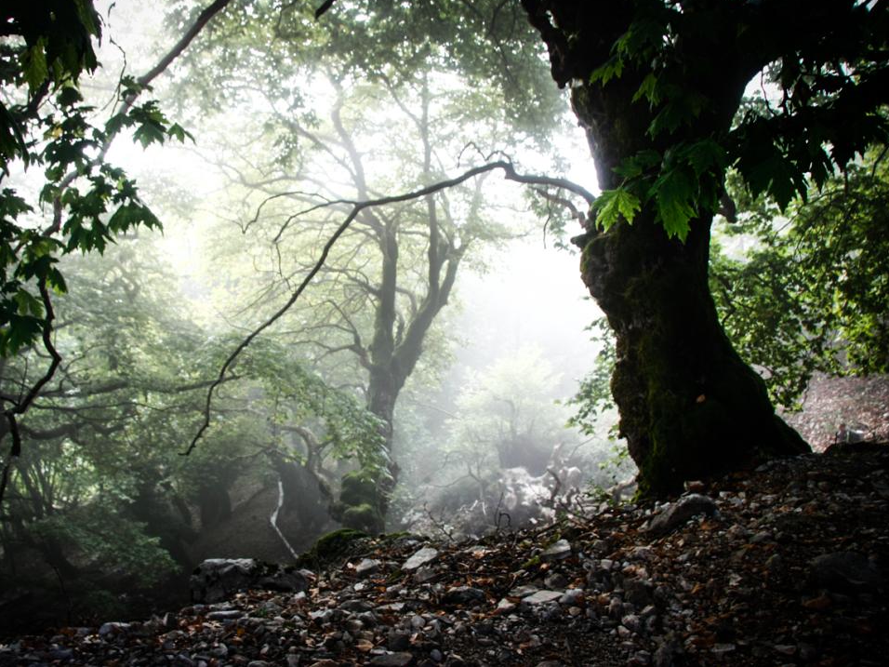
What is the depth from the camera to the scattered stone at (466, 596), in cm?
263.7
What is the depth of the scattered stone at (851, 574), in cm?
192.0
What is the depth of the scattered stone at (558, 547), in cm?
291.6
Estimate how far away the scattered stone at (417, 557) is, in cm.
339.1
